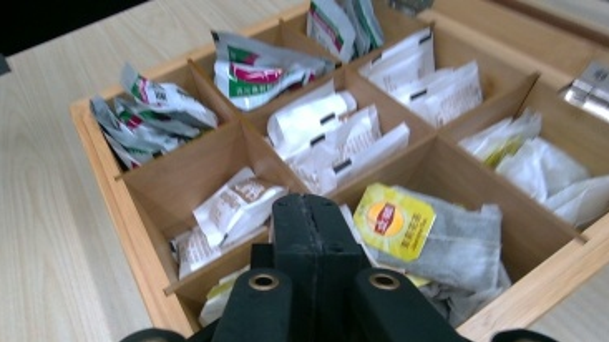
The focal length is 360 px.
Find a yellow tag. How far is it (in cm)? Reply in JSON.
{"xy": [394, 218], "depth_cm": 15.9}
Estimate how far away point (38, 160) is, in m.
0.30
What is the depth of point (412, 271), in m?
0.15
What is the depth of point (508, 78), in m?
0.20
